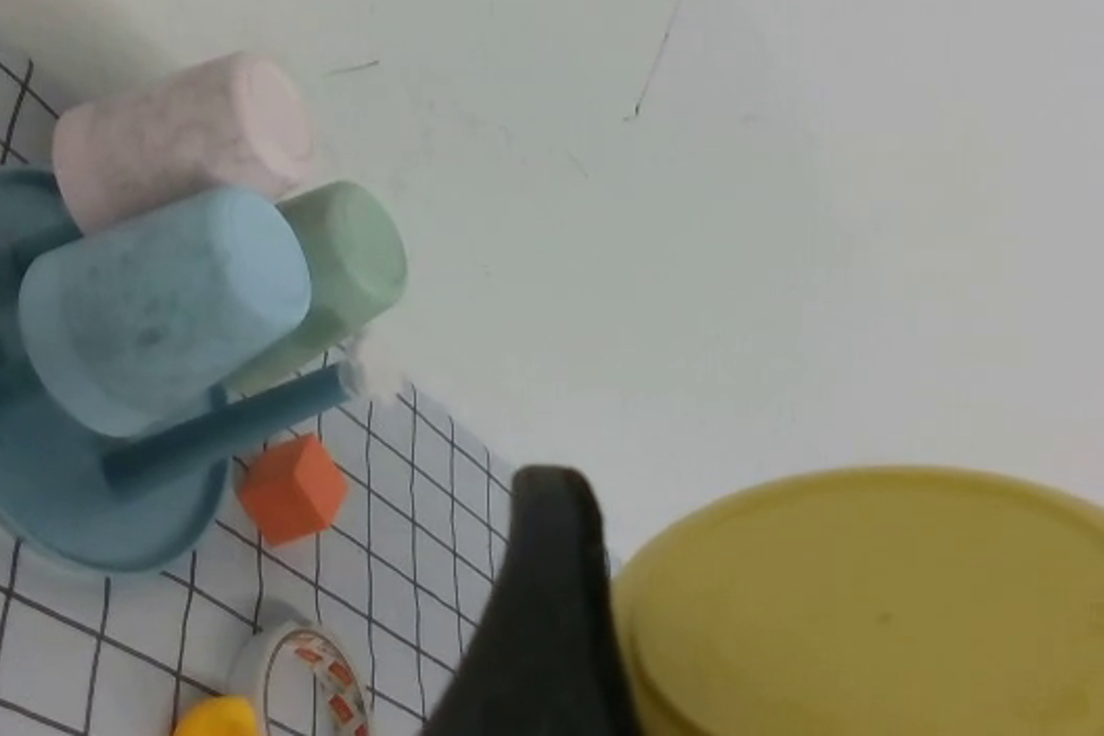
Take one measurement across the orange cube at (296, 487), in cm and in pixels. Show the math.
Physical size ≈ 4.7 cm
Edges: (252, 518), (335, 462)
Size in the image = √((335 - 252)² + (518 - 462)²) = 100 px
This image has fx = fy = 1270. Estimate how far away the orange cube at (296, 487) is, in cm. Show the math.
Depth = focal length · physical size / size in the image = 1270 · 4.7 / 100 = 59.7 cm
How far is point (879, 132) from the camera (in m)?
0.67
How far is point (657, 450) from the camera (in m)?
0.85
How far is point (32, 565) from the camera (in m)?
0.47
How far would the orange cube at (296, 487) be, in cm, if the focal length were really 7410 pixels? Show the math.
Depth = focal length · physical size / size in the image = 7410 · 4.7 / 100 = 348.3 cm
